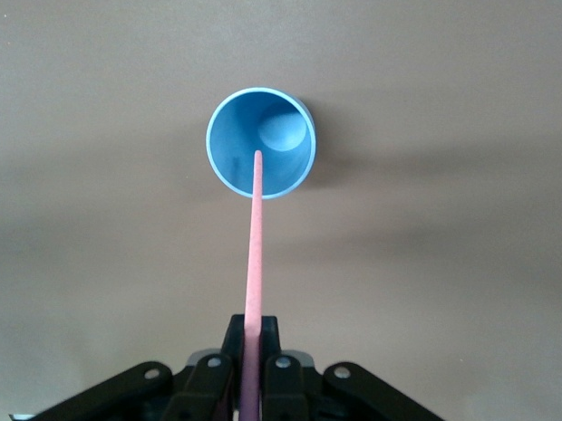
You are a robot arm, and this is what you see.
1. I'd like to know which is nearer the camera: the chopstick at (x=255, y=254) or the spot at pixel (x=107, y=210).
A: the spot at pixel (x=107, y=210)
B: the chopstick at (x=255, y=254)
B
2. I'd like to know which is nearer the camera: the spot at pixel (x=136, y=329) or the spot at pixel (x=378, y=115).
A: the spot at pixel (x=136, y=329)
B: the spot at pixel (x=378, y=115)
B
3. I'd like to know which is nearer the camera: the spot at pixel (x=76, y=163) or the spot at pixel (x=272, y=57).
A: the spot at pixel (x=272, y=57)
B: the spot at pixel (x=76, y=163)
A
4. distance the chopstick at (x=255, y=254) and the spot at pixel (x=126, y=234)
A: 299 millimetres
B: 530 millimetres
A
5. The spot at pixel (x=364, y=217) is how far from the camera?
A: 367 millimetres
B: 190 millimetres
A
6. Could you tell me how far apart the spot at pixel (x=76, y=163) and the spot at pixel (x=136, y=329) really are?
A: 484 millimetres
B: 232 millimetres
B
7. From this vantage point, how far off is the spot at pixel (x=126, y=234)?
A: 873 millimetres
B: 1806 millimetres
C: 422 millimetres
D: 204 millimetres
C
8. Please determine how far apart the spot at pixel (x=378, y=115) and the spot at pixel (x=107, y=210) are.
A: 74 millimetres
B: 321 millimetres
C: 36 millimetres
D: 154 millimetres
B
